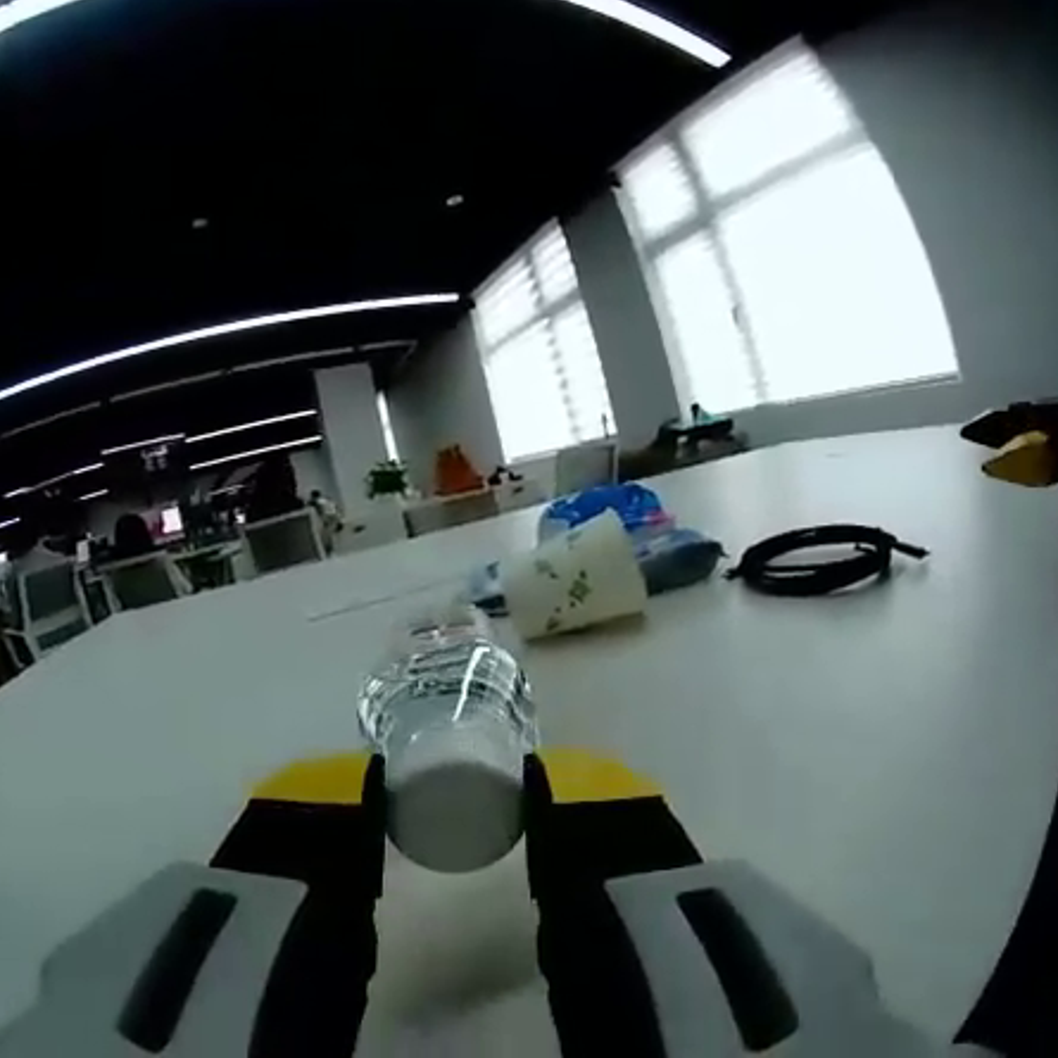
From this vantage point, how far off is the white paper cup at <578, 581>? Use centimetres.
31.8 cm

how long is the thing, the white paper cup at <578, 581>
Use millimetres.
87 mm

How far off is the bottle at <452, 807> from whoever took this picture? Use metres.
0.094 m

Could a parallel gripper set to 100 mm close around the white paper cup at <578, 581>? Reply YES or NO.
YES

